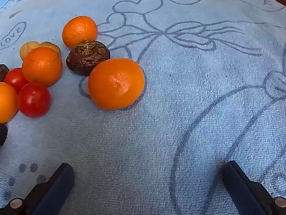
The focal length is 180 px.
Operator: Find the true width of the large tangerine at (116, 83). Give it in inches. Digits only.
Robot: 1.6
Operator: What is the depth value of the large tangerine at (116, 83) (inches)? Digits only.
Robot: 4.7
